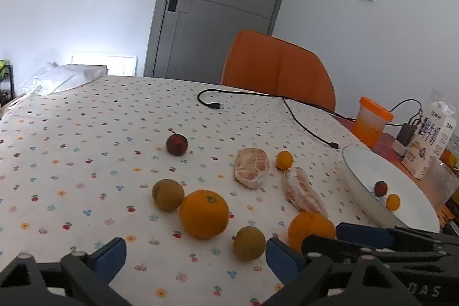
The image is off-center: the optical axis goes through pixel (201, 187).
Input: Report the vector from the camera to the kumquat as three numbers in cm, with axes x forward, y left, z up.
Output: (30.0, -11.1, 2.8)
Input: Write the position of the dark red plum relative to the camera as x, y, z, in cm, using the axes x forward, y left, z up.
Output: (27.4, 2.3, 4.2)
